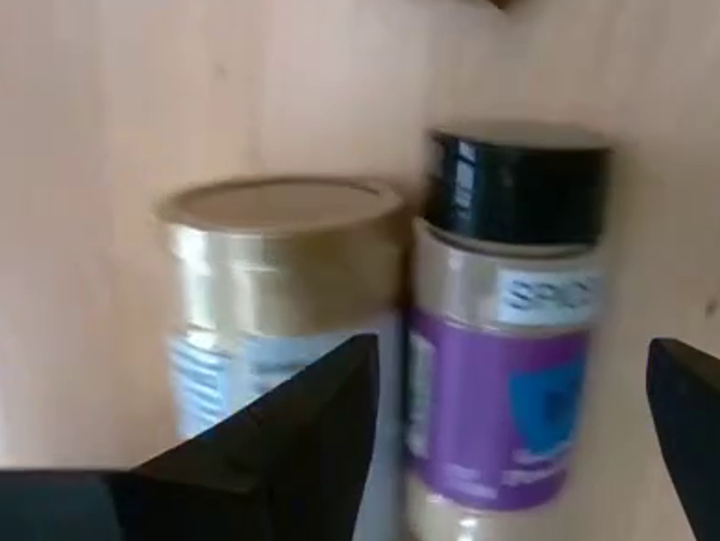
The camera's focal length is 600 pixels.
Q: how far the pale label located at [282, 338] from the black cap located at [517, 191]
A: 60 mm.
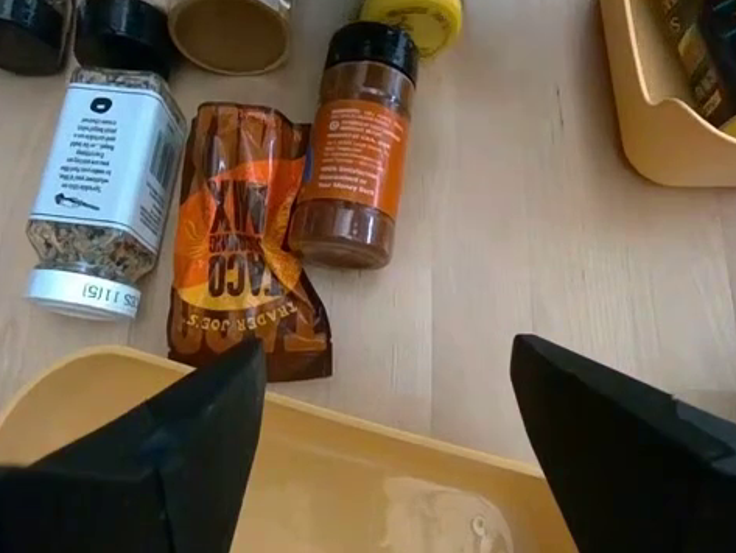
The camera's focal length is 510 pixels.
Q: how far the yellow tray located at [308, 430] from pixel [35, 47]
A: 227 mm.
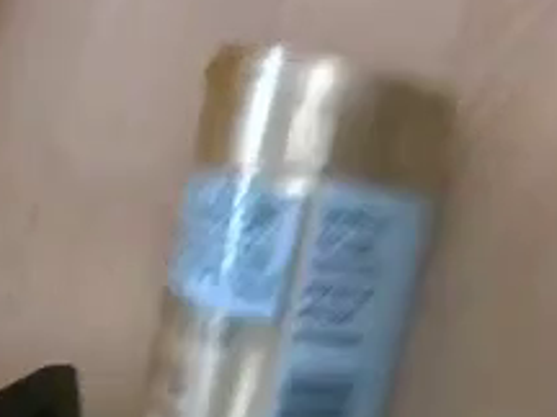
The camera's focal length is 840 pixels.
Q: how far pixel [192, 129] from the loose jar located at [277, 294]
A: 72 mm.
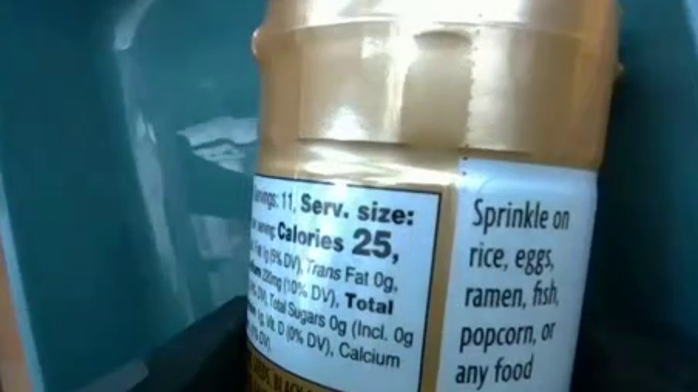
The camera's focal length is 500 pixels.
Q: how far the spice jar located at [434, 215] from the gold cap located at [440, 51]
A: 21 mm.
